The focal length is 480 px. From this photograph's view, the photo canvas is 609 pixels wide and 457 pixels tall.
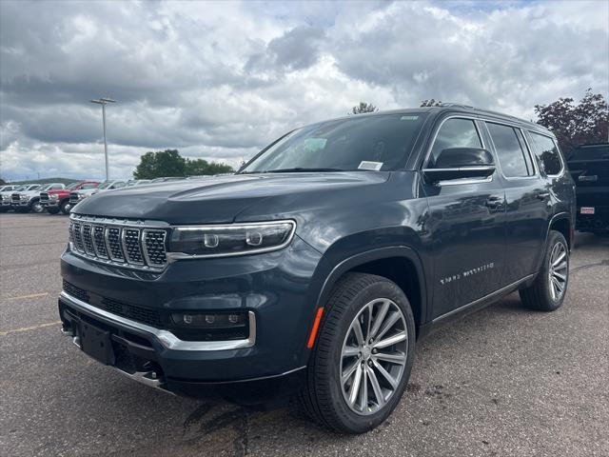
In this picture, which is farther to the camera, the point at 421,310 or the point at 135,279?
the point at 421,310

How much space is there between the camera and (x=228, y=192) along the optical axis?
246 centimetres

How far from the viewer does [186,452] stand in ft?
8.30

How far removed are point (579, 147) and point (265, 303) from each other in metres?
10.0

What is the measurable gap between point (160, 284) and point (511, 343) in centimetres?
312

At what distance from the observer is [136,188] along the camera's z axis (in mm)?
2943

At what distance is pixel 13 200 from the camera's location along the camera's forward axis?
29.1 m

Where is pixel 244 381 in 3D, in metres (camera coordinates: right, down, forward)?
(-0.27, 0.69, 2.20)

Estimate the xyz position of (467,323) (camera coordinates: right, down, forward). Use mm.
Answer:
(1567, 909, 4648)

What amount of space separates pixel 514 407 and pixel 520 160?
7.73ft

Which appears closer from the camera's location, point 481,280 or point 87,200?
point 87,200

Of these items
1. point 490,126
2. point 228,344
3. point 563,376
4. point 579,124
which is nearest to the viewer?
point 228,344

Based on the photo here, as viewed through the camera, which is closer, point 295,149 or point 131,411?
point 131,411

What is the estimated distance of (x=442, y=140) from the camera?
3387mm

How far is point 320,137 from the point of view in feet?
12.8

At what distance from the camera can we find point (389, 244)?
106 inches

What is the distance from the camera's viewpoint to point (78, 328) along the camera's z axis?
2.78 meters

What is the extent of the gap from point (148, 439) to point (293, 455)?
2.70ft

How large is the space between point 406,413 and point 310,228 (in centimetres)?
138

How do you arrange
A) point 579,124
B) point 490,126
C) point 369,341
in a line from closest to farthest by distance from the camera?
1. point 369,341
2. point 490,126
3. point 579,124

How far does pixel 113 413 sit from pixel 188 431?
0.56 meters

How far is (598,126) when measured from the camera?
71.7 ft

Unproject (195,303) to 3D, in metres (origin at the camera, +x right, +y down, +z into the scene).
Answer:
(-0.48, 0.33, 2.14)
